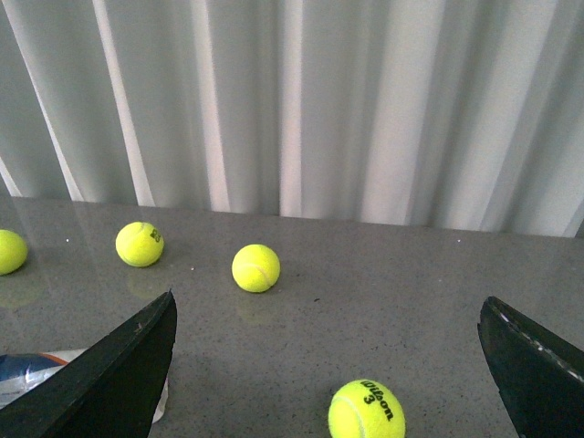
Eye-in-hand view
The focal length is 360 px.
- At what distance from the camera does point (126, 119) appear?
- About 629 millimeters.
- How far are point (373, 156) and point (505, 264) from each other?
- I get 283 millimeters.
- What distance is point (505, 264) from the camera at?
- Approximately 594 millimeters.
